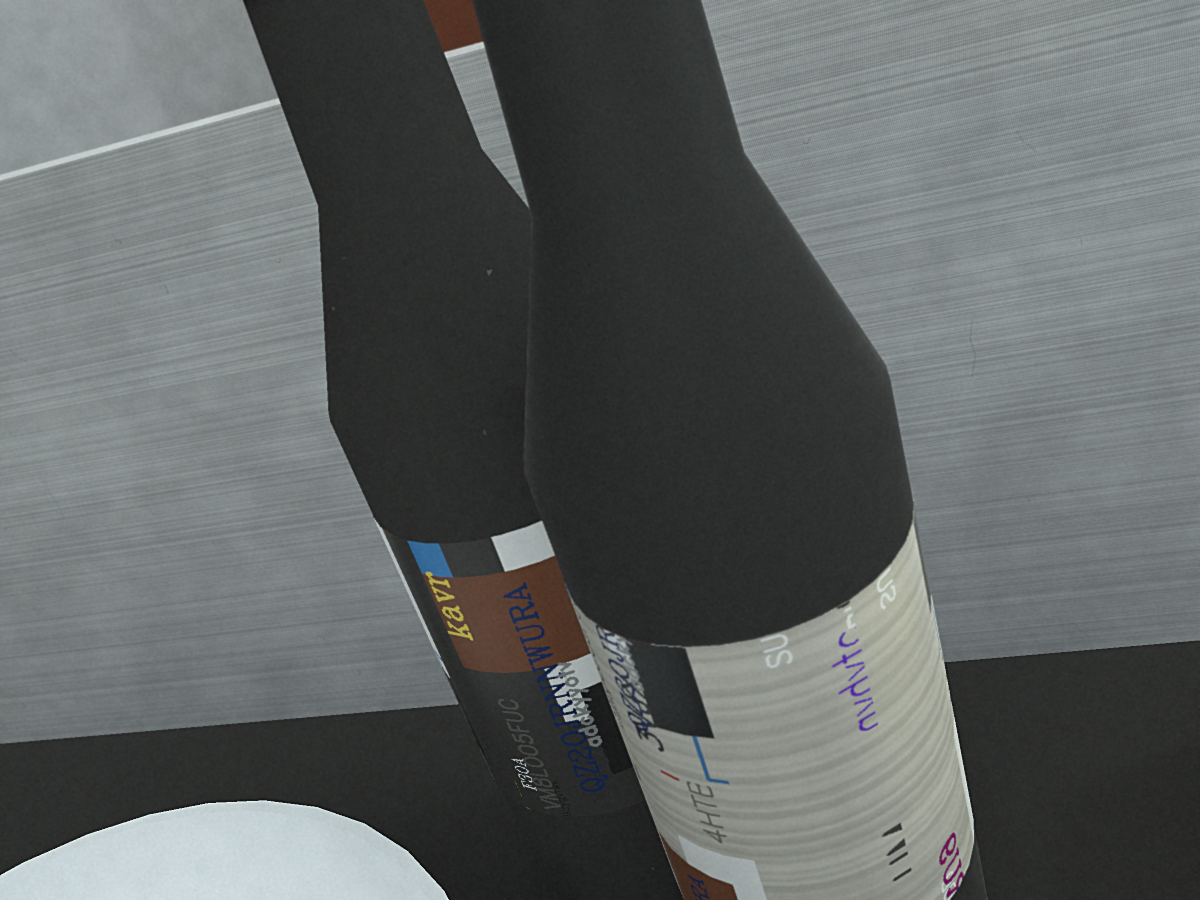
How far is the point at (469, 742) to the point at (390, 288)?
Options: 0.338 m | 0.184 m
0.184 m
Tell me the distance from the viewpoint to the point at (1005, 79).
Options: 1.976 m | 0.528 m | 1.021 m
0.528 m
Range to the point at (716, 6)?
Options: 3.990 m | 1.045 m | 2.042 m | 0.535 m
0.535 m
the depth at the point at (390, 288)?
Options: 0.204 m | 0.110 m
0.204 m
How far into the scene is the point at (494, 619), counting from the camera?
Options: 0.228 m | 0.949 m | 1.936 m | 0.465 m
0.228 m
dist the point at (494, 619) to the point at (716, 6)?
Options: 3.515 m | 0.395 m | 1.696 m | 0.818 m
0.395 m
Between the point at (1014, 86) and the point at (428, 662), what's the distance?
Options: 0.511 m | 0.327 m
0.511 m
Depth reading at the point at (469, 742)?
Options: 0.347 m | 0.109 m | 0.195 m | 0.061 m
0.347 m
